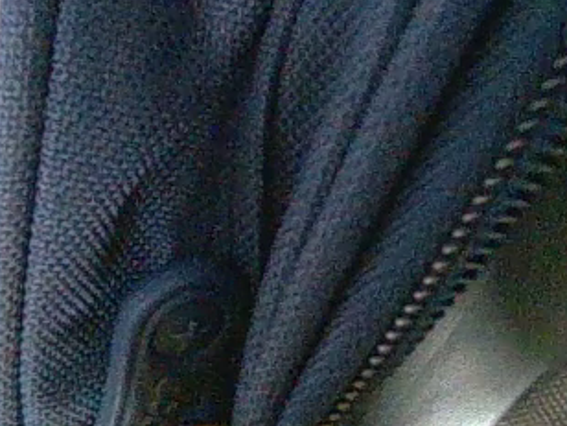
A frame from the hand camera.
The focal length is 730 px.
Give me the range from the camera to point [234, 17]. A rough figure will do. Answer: 3 inches
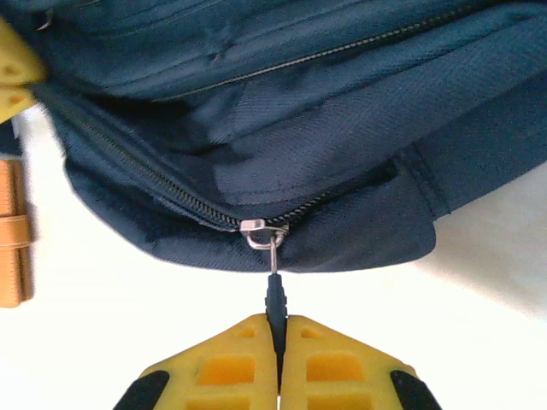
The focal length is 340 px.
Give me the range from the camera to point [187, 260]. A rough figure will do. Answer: 5 inches
